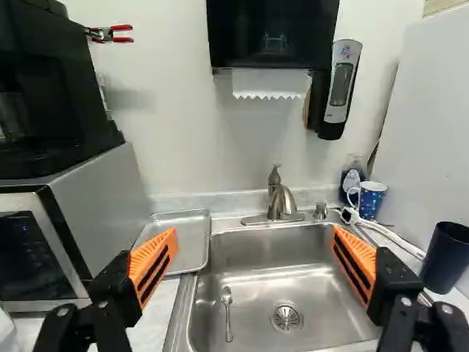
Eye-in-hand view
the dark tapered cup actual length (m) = 0.18
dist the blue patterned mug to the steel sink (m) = 0.55
